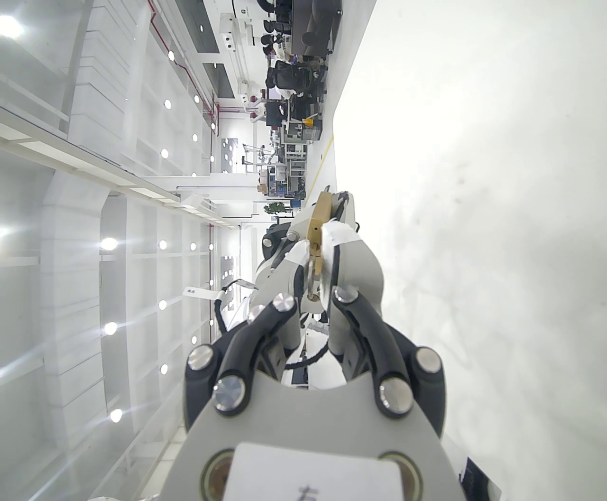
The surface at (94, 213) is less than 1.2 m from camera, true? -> No.
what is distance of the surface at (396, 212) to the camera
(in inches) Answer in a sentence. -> The distance between the lens and the surface at (396, 212) is 12.4 in.
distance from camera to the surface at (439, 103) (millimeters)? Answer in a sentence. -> The surface at (439, 103) sits 222 mm from the camera.
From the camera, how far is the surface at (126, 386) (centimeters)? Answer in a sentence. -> The surface at (126, 386) has a depth from the camera of 308.5 cm.
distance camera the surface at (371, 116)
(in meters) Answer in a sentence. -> Measured from the camera, the surface at (371, 116) is 0.393 m away.
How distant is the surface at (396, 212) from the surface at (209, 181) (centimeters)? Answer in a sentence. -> The estimated distance from the surface at (396, 212) to the surface at (209, 181) is 483.6 cm.
